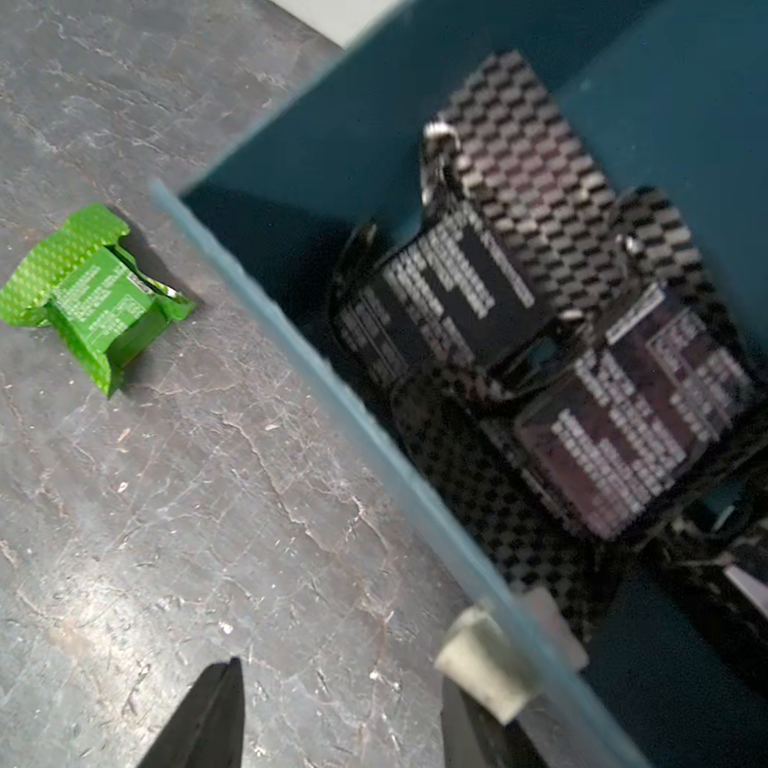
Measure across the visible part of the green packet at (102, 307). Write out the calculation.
Physical size: about 7.3 cm
Edges: (36, 244), (144, 348)
Apparent size = sqrt((144 - 36)^2 + (348 - 244)^2) = 150 px
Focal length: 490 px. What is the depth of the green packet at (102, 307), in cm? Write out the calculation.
Depth = focal length * physical size / apparent size = 490 * 7.3 / 150 = 23.8 cm
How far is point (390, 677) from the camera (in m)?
0.176
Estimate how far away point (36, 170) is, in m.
0.268
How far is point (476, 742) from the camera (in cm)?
7.4
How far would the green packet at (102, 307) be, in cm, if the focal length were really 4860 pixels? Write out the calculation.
Depth = focal length * physical size / apparent size = 4860 * 7.3 / 150 = 236.5 cm
